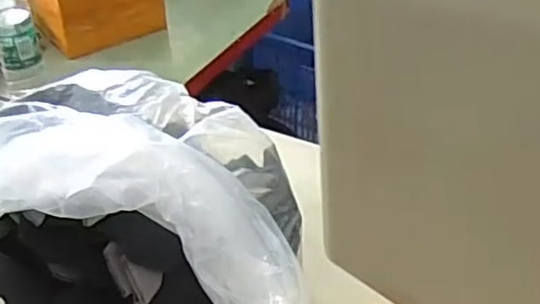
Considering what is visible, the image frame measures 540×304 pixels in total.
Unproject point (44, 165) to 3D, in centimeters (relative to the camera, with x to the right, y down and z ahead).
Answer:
(-15.7, 0.9, 42.7)

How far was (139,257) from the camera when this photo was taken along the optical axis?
1.624 ft

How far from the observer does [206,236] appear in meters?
0.435

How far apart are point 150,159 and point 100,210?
63 millimetres

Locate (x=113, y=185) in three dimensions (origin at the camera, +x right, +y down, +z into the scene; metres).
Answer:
(-0.104, 0.022, 0.407)

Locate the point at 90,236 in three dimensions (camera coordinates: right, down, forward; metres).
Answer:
(-0.149, 0.069, 0.506)

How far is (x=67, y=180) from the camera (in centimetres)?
41.6

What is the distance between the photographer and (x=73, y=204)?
42.0 centimetres

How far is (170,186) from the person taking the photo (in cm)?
41.8

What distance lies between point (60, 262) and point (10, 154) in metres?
0.112

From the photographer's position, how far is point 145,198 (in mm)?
419

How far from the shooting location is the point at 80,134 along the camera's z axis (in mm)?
446

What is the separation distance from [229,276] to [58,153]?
0.148 meters

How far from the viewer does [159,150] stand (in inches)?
16.45

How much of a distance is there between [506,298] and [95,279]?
1.260 feet

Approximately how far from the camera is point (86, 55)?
1119 mm
